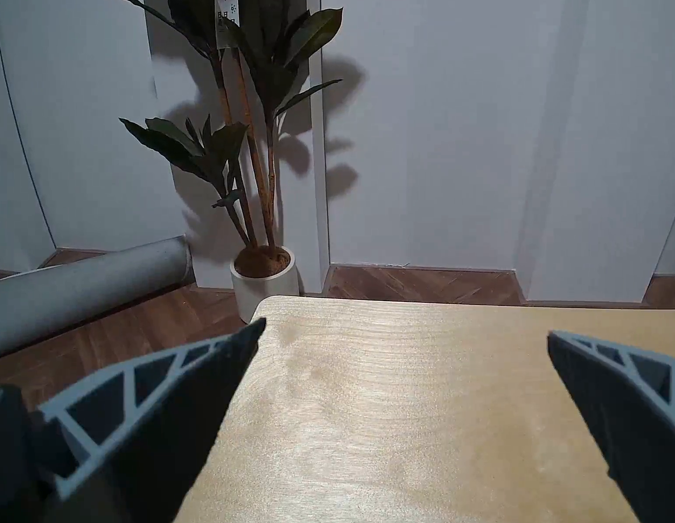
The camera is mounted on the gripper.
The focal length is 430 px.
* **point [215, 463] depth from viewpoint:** 1.1 ft.
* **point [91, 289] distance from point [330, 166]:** 3.1 ft.
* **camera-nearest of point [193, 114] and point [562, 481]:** Point [562, 481].
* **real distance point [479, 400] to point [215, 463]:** 0.7 ft.
